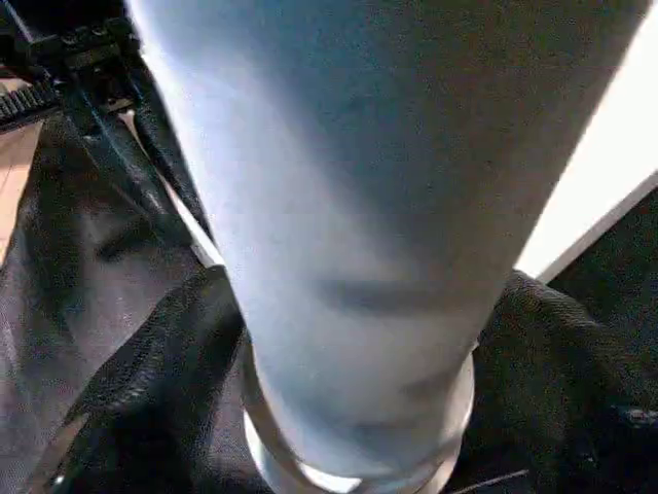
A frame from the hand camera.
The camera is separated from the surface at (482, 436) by 148 millimeters.
